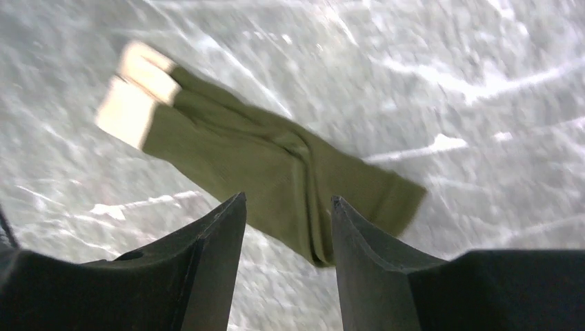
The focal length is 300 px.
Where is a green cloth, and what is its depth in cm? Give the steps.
Pixel: (234, 146)
Opposite edges: (251, 225), (301, 126)
Span in the image = sqrt((301 - 251)^2 + (225 - 126)^2) = 111 px
True span ≈ 9.3 cm
Distance = focal length * true span / span in the image = 300 * 9.3 / 111 = 25.1 cm
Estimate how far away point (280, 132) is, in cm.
22.8
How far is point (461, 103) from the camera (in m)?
0.21
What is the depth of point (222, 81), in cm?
22.9
